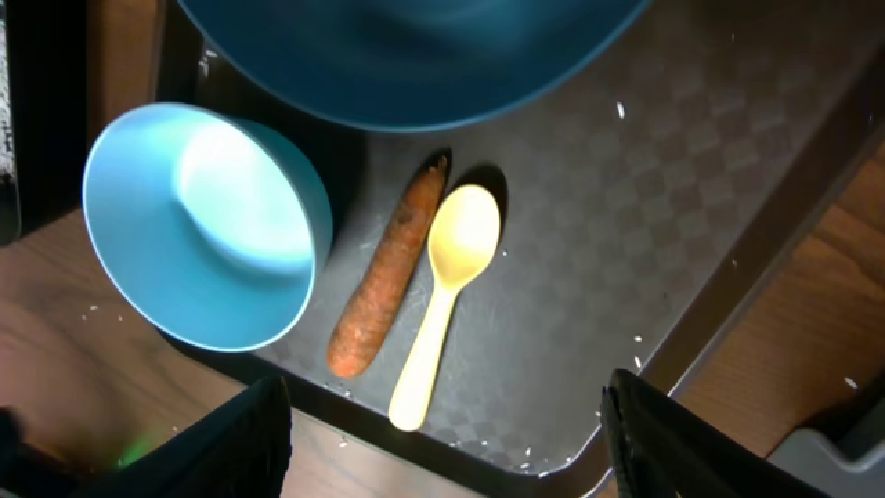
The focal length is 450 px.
Q: Find: distance between gripper tips and the dark blue plate at (x=415, y=56). In meters, please.
A: about 0.159 metres
